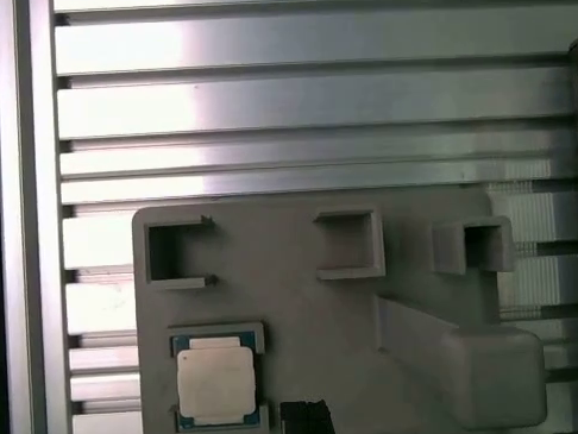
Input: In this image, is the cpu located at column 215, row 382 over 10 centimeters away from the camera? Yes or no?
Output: yes
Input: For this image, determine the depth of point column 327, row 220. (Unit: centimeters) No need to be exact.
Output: That's 28 centimeters.
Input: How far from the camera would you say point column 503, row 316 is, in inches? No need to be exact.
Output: It's about 12 inches away.
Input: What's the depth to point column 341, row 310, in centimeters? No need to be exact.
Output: Approximately 28 centimeters.
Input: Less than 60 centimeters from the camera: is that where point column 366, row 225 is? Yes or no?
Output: yes
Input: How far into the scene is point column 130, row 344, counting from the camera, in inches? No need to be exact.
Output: I'd say 11 inches.
